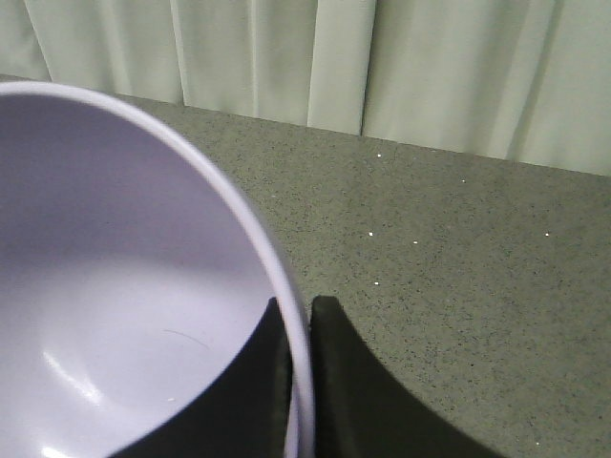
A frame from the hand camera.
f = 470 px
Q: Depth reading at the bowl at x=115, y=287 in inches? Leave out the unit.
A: 6.4
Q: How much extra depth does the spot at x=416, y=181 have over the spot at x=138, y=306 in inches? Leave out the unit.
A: 21.7
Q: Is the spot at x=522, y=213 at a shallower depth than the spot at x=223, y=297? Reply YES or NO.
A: NO
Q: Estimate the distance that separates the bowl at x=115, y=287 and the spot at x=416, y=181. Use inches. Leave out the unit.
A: 23.7
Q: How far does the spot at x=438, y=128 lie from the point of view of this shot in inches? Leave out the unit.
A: 30.3
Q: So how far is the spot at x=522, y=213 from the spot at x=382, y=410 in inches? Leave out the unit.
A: 26.1
